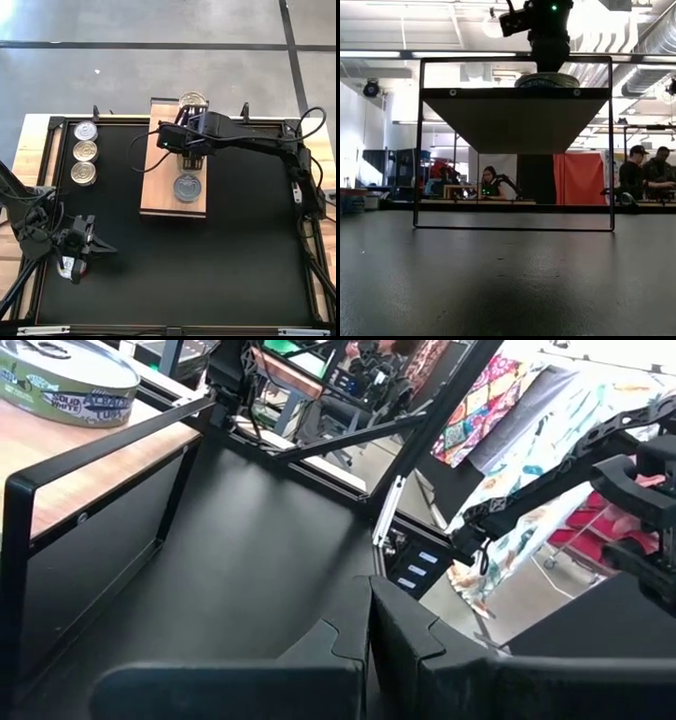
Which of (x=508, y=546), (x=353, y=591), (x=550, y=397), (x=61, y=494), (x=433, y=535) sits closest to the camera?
(x=353, y=591)

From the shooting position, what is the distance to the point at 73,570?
1.024 ft

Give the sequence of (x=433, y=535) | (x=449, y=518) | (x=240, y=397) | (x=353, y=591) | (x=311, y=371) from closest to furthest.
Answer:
(x=353, y=591) → (x=240, y=397) → (x=433, y=535) → (x=311, y=371) → (x=449, y=518)

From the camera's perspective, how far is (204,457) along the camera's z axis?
0.586 metres

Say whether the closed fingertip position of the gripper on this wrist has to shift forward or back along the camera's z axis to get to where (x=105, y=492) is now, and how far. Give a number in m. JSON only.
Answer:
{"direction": "forward", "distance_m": 0.090}

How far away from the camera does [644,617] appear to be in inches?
64.18

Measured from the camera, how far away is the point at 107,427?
249 millimetres

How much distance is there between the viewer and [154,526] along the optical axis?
40.3 centimetres

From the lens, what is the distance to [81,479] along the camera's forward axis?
197 millimetres

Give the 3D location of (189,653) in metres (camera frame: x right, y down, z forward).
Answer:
(-0.136, 0.109, 0.306)

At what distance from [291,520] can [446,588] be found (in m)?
2.301

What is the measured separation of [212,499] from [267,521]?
8.7 cm

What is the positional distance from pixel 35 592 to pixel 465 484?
3731mm

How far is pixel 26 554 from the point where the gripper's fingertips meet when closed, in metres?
0.158

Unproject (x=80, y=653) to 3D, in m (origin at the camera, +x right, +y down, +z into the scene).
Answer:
(-0.202, 0.094, 0.263)

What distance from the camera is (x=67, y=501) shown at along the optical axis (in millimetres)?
178

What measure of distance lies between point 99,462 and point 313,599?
291mm

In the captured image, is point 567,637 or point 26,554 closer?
point 26,554

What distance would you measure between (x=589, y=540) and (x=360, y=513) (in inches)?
162.47

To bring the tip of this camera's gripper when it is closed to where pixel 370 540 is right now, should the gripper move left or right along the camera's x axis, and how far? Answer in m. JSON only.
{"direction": "right", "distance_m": 0.047}

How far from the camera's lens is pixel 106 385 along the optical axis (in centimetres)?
23.3

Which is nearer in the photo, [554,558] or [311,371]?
[311,371]

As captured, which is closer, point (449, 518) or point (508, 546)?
point (508, 546)

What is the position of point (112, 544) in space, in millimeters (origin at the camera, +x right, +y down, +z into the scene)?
(-237, 12, 353)

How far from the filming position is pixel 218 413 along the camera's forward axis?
0.639 metres

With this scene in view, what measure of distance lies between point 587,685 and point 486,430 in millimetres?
4042

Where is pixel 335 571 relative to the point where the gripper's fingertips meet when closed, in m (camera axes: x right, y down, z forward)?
(-0.017, 0.038, 0.411)
